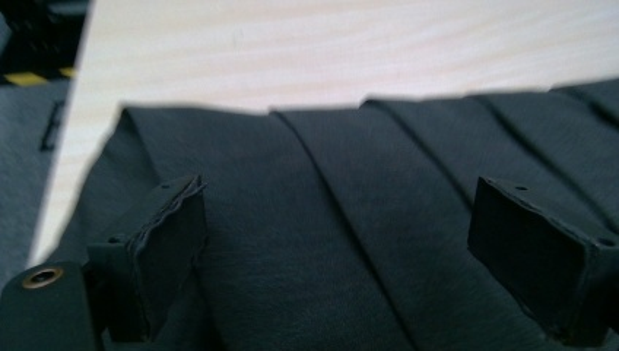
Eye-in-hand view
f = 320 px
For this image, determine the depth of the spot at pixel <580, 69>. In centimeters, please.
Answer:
The spot at pixel <580, 69> sits 22.7cm from the camera.
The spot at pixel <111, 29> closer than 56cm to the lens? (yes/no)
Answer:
yes
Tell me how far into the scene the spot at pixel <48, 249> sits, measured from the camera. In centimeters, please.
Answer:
Relative to the camera, the spot at pixel <48, 249> sits at a depth of 14.7cm.
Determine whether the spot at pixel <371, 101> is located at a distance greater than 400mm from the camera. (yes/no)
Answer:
no
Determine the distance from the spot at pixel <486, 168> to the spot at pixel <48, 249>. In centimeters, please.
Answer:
From the spot at pixel <486, 168> to the spot at pixel <48, 249> it is 22.1cm.
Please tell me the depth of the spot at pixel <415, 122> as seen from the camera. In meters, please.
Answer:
Relative to the camera, the spot at pixel <415, 122> sits at a depth of 0.187m.
